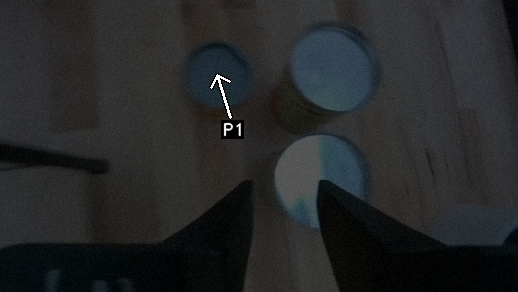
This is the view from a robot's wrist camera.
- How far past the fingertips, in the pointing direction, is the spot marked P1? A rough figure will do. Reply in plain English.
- I'd say 16 cm.
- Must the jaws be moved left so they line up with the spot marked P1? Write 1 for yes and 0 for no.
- 1
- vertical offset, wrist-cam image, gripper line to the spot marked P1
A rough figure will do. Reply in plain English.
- 3 cm up in the tool frame.
